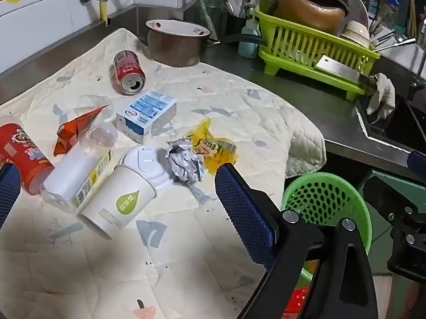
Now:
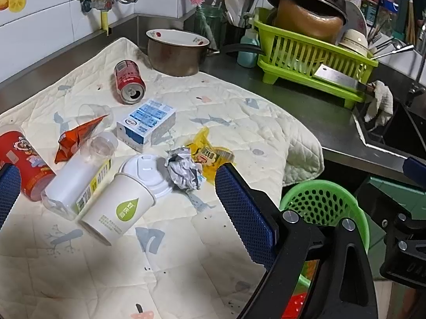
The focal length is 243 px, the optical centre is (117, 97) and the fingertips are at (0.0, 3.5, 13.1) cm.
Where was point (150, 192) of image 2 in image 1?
[151, 184]
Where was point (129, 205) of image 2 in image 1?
[129, 197]
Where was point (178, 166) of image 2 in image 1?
[180, 157]
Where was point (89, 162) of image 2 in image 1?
[89, 154]
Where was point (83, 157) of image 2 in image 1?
[82, 149]
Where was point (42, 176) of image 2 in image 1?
[41, 169]
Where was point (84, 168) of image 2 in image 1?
[83, 160]
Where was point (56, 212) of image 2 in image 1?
[55, 206]
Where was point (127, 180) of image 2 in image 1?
[127, 172]
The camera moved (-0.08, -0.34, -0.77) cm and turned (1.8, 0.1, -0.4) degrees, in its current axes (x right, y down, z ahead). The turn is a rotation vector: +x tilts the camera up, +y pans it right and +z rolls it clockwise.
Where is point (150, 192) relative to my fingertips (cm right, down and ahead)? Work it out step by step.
Match in image 1: (151, 184)
Lens distortion: small
Corrected for the turn = (151, 184) rotated by (-1.8, -0.1, 0.4) degrees = (150, 193)
Parallax in y = 193 - 192 = 1 px, too small to triangulate
Depth by eye ≈ 29.1 cm
Right of the camera ≈ 4.2 cm
Down from the camera ≈ 12.2 cm
From the fingertips = (right, down, depth) - fingertips = (4.2, 12.2, 29.1) - (0.0, 3.5, 13.1) = (4.2, 8.7, 16.0) cm
If I closed now, would that point be between the fingertips? no
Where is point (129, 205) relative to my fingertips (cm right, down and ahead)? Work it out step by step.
Match in image 1: (129, 197)
Lens distortion: small
Corrected for the turn = (129, 197) rotated by (-1.8, -0.1, 0.4) degrees = (128, 206)
Parallax in x = 128 - 129 = -1 px, too small to triangulate
Depth by eye ≈ 27.7 cm
Right of the camera ≈ 1.4 cm
Down from the camera ≈ 13.3 cm
From the fingertips = (right, down, depth) - fingertips = (1.4, 13.3, 27.7) - (0.0, 3.5, 13.1) = (1.4, 9.8, 14.6) cm
If I closed now, would that point be between the fingertips? no
